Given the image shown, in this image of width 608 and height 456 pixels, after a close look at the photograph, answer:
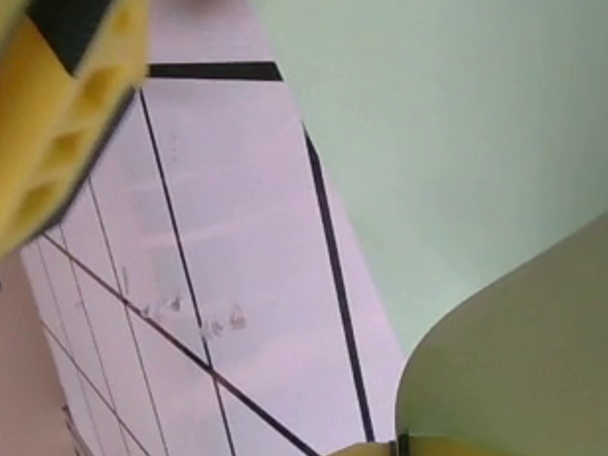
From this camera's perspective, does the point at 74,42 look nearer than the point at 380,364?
Yes

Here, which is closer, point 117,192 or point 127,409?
point 117,192

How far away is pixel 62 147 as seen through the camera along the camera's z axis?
0.126 meters

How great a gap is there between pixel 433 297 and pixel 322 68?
0.147ft

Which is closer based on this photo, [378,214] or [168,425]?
[378,214]

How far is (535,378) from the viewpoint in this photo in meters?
0.084

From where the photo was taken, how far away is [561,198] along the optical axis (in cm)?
9.7

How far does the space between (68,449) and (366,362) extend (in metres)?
0.617

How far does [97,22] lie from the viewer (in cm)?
10.6

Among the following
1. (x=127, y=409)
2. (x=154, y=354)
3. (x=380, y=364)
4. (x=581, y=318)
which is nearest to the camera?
(x=581, y=318)

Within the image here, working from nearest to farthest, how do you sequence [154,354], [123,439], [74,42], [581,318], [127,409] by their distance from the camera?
1. [581,318]
2. [74,42]
3. [154,354]
4. [127,409]
5. [123,439]

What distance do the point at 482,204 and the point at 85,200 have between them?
0.271m

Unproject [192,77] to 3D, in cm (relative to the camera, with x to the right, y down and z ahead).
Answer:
(-2.7, -3.7, 19.7)

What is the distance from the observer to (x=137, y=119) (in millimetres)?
248

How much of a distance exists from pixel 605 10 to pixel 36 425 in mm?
694

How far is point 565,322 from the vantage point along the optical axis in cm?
8.1

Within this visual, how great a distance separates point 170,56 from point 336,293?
0.269 ft

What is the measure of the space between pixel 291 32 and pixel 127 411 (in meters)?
0.332

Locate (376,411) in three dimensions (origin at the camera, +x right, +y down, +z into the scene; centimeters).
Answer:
(1.5, 3.8, 16.4)

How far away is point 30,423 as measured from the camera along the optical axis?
69.3 centimetres

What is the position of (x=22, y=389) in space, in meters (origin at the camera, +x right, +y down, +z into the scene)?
(-0.233, 0.135, 0.682)

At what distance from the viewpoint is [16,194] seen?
0.120m

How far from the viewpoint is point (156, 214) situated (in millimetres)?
261
